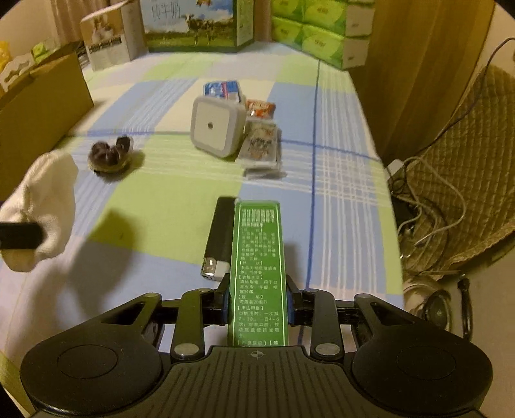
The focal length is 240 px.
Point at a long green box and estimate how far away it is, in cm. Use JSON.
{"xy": [258, 314], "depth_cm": 10.6}
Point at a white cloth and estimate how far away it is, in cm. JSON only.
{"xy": [54, 189], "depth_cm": 12.6}
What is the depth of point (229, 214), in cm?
22.3
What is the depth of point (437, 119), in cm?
60.9
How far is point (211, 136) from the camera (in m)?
0.262
